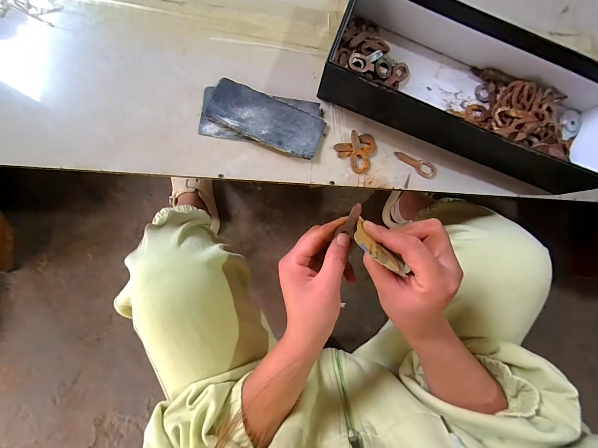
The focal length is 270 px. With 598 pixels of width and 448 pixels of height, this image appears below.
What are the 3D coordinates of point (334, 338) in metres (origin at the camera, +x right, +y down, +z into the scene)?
(0.100, 0.318, 0.748)

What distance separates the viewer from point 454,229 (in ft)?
1.221

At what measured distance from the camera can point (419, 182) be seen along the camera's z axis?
337 mm

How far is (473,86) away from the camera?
1.141ft

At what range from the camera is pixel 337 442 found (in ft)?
0.928

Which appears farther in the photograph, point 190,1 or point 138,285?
point 190,1

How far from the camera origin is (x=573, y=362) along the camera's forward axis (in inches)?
32.28

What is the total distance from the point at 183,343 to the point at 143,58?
32.8cm

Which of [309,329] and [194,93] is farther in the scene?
[194,93]

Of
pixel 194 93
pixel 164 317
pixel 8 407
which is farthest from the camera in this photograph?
pixel 8 407

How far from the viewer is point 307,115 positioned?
324 millimetres

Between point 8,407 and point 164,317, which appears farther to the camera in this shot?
point 8,407

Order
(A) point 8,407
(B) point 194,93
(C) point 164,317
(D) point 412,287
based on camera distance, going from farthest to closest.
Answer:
(A) point 8,407 → (B) point 194,93 → (C) point 164,317 → (D) point 412,287

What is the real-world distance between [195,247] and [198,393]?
0.159 meters

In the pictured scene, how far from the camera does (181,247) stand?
0.309 m

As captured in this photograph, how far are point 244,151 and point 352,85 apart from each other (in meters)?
0.141

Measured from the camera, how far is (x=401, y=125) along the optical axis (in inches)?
12.82

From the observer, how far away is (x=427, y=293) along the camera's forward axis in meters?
0.229

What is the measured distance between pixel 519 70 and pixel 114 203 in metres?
0.864

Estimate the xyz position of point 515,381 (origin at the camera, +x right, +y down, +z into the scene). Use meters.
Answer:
(0.234, 0.170, 0.289)

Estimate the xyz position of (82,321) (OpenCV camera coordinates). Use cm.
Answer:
(-56.9, 25.8, 70.5)

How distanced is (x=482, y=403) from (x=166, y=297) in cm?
35.2

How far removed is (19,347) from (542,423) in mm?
1050
